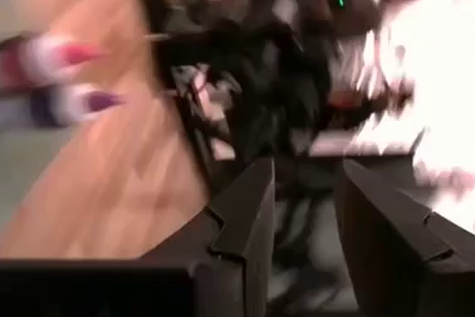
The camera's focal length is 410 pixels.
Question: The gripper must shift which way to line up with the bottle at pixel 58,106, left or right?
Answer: Left.

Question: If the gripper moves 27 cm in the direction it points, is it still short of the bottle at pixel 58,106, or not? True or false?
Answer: False.

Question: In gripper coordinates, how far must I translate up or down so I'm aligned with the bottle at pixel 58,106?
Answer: 3.4 cm down.

